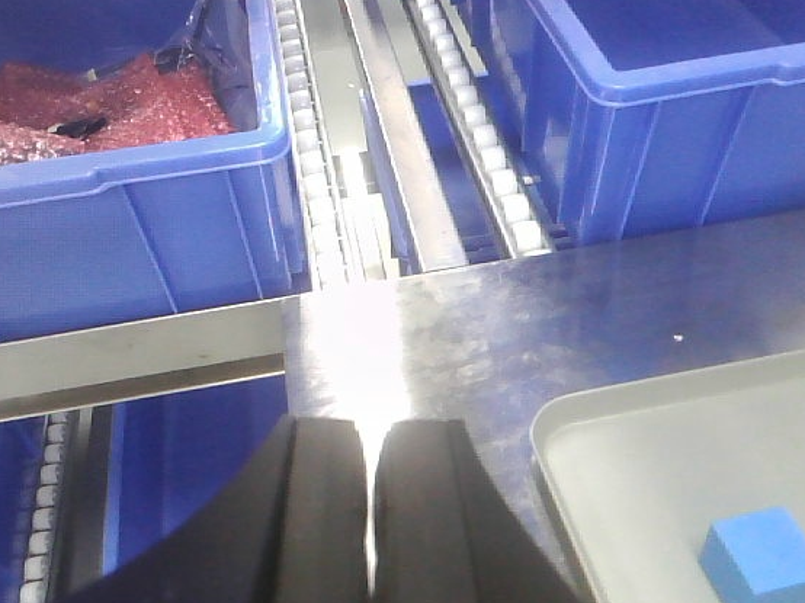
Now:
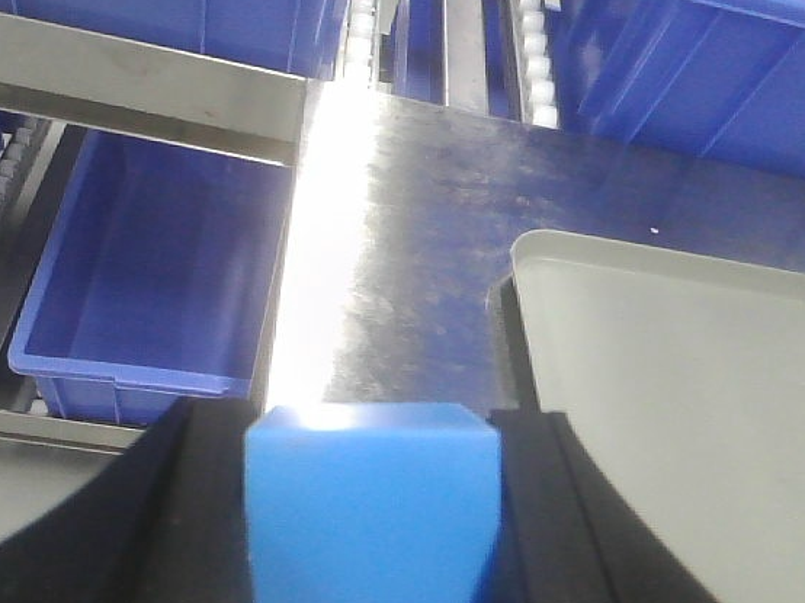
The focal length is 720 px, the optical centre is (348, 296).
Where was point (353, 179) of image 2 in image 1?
[350, 403]
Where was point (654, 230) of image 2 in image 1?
[678, 337]
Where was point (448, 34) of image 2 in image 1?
[401, 197]
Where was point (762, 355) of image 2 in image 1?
out of view
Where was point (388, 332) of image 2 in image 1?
hidden
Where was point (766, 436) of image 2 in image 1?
out of view
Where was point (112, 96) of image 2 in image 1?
[109, 373]
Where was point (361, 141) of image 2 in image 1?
[347, 354]
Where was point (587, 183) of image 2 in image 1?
[591, 307]
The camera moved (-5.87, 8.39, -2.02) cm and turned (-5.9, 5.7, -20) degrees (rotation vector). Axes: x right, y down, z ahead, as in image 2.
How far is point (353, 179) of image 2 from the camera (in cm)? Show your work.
Same point in image 1: (350, 403)
Lens distortion: small
Without the rotation = (350, 403) rotated by (5.9, -5.7, 20) degrees = (256, 312)
Shift in y = 312 − 179 = 133 px
Pixels from centre = 312 − 296 = 16 px
Depth = (focal length × move down − pixels from centre × move ahead) / shift = (720 × 8.39 − 16 × (-2.02)) / 133 = (6040.8 − (-32.32)) / 133 = 6073.12 / 133 = 45.7 cm
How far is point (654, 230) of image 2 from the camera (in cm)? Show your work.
Same point in image 1: (678, 337)
Lens distortion: small
Without the rotation = (678, 337) rotated by (5.9, -5.7, 20) degrees = (574, 357)
Shift in y = 357 − 230 = 127 px
Pixels from centre = 357 − 296 = 61 px
Depth = (focal length × move down − pixels from centre × move ahead) / shift = (720 × 8.39 − 61 × (-2.02)) / 127 = (6040.8 − (-123.22)) / 127 = 6164.02 / 127 = 48.5 cm
